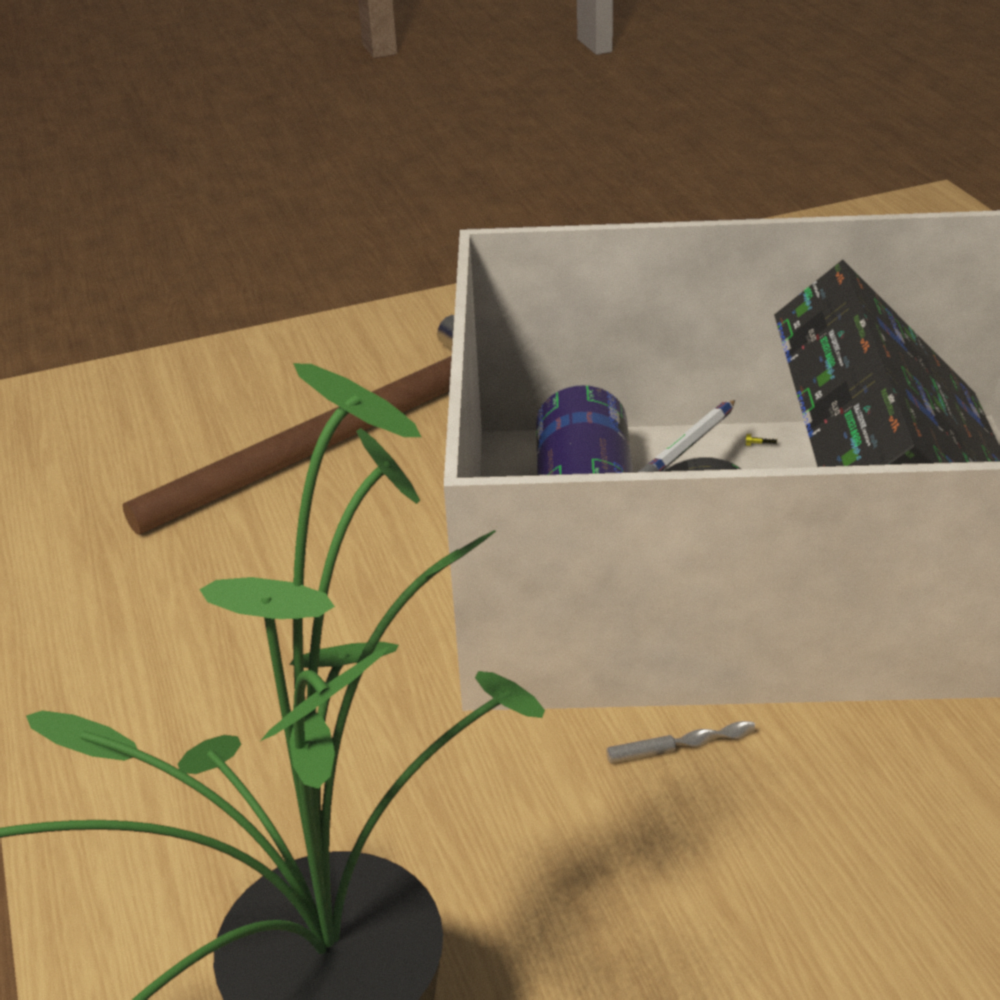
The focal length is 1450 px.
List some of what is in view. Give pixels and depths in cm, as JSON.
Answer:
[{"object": "pencil", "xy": [689, 438], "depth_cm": 98.9}]

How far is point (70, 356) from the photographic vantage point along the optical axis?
8.559ft

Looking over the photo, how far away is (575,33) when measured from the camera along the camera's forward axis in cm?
382.1

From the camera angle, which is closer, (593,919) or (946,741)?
(593,919)

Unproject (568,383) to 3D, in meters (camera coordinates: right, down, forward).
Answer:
(0.051, -0.087, 1.081)

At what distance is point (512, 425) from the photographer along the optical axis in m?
1.104

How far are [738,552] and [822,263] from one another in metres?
0.309

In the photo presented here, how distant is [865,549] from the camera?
0.798 m

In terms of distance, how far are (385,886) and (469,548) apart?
0.601ft

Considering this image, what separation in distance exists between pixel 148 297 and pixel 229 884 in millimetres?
2145

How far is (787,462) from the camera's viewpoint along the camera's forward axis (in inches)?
41.69

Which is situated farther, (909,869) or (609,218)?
(609,218)

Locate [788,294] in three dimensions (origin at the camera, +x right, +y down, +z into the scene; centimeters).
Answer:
(20.6, -14.7, 103.4)

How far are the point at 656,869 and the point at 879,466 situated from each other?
0.246m

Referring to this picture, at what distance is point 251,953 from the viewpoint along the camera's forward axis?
0.636 metres

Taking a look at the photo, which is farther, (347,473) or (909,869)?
(347,473)

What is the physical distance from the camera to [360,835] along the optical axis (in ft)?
2.026

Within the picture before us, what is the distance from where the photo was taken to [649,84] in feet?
11.539
